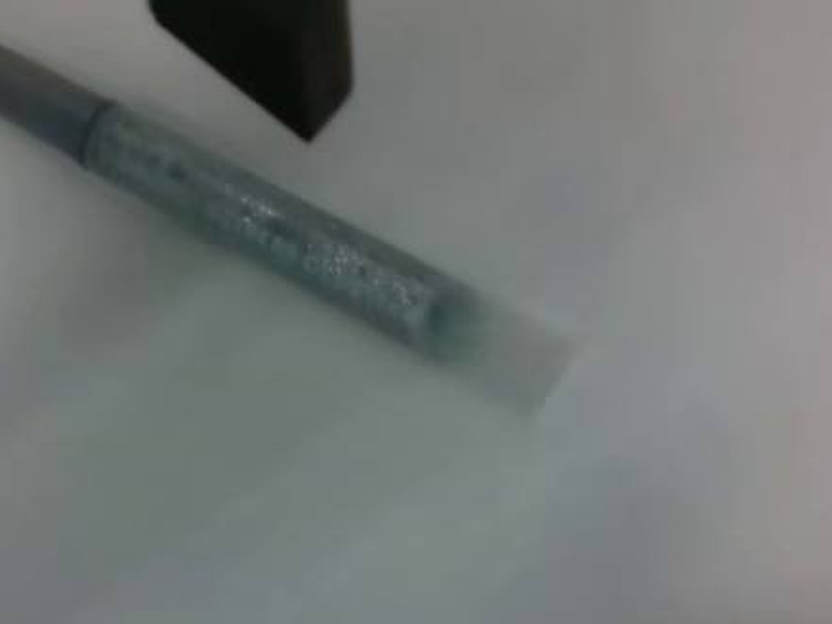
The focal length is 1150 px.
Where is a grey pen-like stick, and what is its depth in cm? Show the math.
Position in the image: (350, 268)
Edges: (208, 237), (244, 170)
Size in pixels = sqrt((244 - 208)^2 + (237 - 170)^2) = 76 px
True size ≈ 1.4 cm
Distance = focal length * true size / size in pixels = 1150 * 1.4 / 76 = 21.2 cm
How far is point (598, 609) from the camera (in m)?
0.198
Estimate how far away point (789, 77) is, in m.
0.197
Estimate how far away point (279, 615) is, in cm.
21.3
